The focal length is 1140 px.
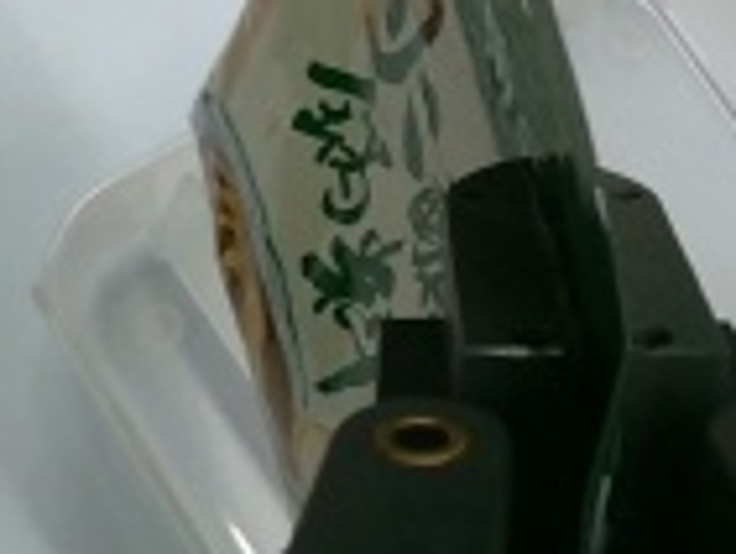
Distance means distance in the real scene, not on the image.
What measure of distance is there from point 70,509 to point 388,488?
23.3cm

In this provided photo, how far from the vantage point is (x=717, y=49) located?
358mm

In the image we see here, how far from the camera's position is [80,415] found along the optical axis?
0.290 m

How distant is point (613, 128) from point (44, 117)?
6.62 inches

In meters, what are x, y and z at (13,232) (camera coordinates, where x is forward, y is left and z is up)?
(0.296, 0.090, 0.012)

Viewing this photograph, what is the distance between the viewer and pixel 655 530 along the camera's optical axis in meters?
0.079

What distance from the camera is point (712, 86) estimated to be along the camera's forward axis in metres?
0.360

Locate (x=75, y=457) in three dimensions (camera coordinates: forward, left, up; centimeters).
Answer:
(28.8, 7.1, -4.4)

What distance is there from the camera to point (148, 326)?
0.300m

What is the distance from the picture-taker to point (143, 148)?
31.0 centimetres

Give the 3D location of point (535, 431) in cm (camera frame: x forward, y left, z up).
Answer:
(8.1, -1.2, -1.1)

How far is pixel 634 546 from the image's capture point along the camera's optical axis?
3.13 inches

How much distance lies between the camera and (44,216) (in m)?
0.299

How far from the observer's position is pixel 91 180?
304 mm
